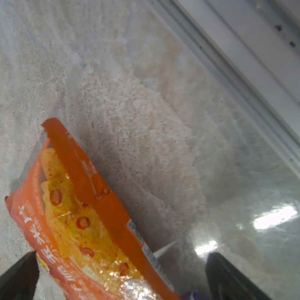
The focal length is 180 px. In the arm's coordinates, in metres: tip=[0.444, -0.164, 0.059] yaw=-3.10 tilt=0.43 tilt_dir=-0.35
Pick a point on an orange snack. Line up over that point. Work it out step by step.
Orange snack: at (85, 226)
Spot straight below the gripper: (139, 237)
Offset right in the picture: about -0.031 m
Offset up in the picture: about 0.006 m
Picture right, in the arm's axes = (cos(yaw), sin(yaw)) = (cos(-3.10), sin(-3.10)) = (-0.999, -0.042)
Picture up, in the arm's axes = (-sin(yaw), cos(yaw)) = (0.042, -0.999)
Move = offset right * picture right + offset up * picture up = -0.031 * (-0.999, -0.042) + 0.006 * (0.042, -0.999) = (0.031, -0.005) m
Goal = tip + move = (0.444, -0.164) + (0.031, -0.005) = (0.475, -0.169) m
Distance to move = sqrt(0.031^2 + (-0.005)^2) = 0.031 m
Lined up to begin with (within 0.02 m)? 0.031 >= 0.02, so no
